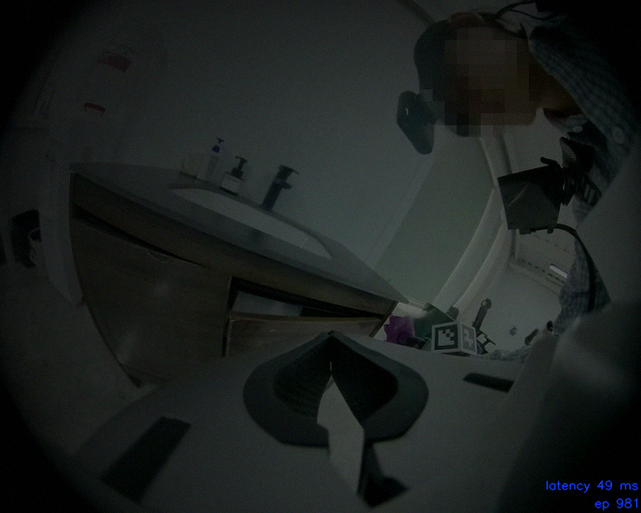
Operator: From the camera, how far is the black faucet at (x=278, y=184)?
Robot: 51.3 cm
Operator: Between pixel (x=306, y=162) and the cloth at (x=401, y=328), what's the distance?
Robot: 71.0 cm
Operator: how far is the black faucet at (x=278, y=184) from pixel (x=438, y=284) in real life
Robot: 210.0 cm
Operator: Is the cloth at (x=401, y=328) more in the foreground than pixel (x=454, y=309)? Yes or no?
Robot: yes
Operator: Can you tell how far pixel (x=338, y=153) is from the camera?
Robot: 61.1 cm
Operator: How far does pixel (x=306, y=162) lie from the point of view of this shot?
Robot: 59.0 cm
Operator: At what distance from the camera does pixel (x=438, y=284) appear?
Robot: 167.2 cm
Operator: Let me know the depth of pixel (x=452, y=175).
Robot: 102.5 cm
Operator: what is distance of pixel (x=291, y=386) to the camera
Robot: 6.4 cm
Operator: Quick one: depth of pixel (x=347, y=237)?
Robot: 79.5 cm
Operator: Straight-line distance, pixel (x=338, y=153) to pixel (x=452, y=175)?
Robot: 118.4 cm
